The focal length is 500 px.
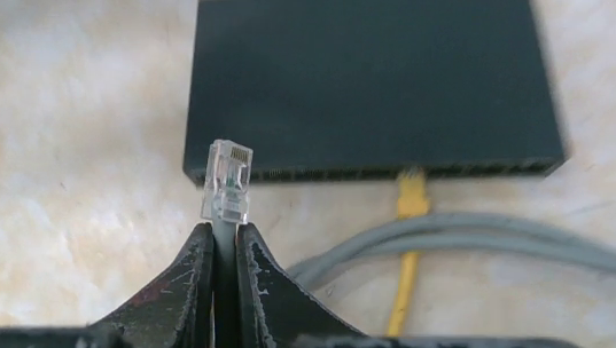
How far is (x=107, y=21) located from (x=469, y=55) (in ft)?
0.666

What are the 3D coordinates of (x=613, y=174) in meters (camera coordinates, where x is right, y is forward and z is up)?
(0.130, 0.231, 0.000)

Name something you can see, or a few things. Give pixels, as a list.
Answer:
- clear plug (228,180)

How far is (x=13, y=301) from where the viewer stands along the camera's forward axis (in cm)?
22.5

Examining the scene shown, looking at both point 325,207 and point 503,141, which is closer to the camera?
point 503,141

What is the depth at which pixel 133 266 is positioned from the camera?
22.8cm

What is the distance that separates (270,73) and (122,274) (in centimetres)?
11.8

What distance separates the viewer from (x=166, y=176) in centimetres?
24.4

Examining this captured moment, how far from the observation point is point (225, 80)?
233 mm

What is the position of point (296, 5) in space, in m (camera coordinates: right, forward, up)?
(-0.006, 0.246, 0.084)

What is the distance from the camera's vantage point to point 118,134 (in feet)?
0.836

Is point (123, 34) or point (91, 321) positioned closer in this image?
point (91, 321)

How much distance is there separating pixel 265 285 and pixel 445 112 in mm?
148

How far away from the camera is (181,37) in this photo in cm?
27.5

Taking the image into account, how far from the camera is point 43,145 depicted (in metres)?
0.256

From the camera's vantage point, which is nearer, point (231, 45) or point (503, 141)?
point (503, 141)

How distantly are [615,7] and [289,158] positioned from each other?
7.10 inches

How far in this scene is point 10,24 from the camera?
290 millimetres
